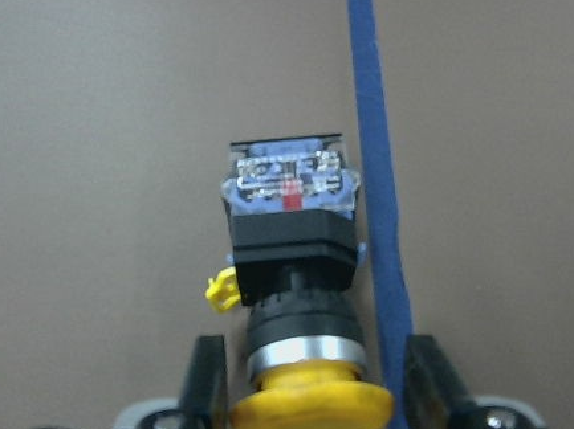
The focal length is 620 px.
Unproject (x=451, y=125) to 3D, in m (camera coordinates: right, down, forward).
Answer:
(0.055, -0.030, 0.210)

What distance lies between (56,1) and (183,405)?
187 millimetres

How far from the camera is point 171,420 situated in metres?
0.114

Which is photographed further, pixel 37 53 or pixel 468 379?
pixel 37 53

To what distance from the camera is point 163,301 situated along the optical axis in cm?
18.1

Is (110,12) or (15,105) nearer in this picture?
(15,105)

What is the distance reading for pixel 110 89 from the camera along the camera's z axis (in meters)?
0.221

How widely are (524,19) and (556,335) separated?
123mm

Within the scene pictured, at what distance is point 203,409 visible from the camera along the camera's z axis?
0.119m

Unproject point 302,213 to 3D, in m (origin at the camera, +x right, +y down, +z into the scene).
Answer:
(0.004, 0.000, 0.159)

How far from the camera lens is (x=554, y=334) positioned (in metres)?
0.174

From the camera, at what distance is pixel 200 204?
0.197m

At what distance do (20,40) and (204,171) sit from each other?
0.096 meters

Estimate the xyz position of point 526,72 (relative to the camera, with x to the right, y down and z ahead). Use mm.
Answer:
(84, -50, 221)

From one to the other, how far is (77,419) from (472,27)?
189 mm

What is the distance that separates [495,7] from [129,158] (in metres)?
0.147

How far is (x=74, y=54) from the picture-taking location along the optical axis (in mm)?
230

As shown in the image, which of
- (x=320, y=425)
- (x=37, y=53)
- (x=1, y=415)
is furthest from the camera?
(x=37, y=53)

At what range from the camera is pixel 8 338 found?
176 millimetres

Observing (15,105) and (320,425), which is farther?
(15,105)

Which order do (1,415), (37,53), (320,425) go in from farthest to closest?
(37,53) → (1,415) → (320,425)

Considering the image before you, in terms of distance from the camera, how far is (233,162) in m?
0.171
